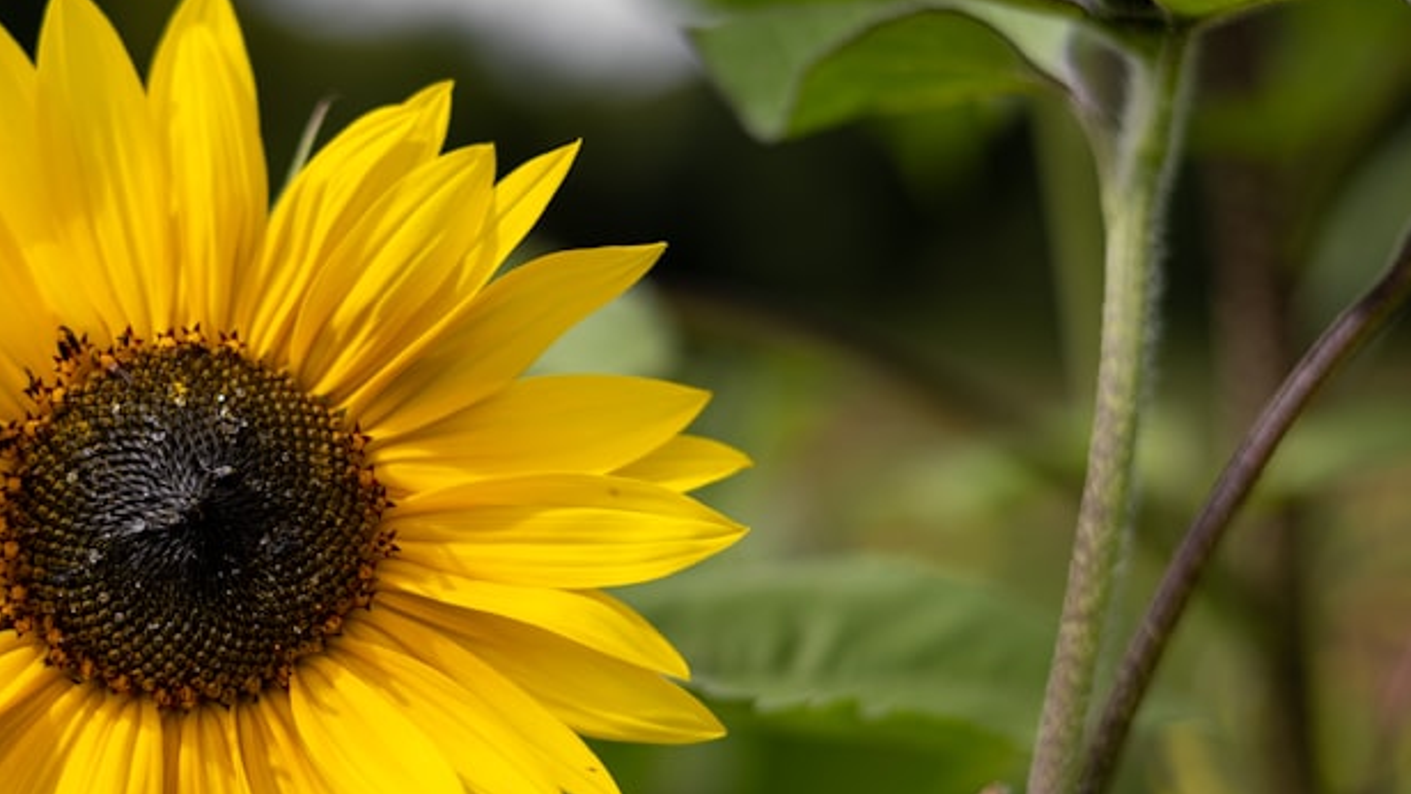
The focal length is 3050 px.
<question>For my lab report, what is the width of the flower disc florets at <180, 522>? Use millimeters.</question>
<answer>49 mm</answer>
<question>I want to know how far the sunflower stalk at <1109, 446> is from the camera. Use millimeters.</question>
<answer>369 mm</answer>
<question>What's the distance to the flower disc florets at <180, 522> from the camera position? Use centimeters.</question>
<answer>42.2 cm</answer>
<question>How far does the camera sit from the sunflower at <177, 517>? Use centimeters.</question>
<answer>42.2 cm</answer>
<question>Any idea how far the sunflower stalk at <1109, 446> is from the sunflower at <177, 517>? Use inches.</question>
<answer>5.0 in</answer>
